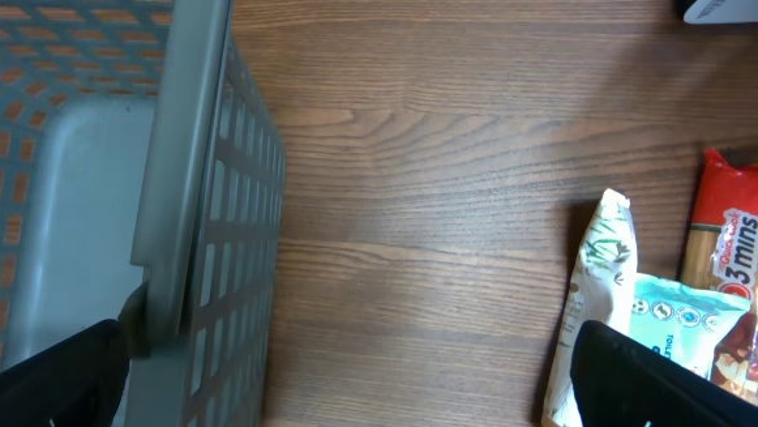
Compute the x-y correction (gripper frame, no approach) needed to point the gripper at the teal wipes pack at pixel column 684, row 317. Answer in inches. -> Right 10.1 in, down 5.8 in
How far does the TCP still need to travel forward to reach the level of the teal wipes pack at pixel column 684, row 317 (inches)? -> About 6.7 in
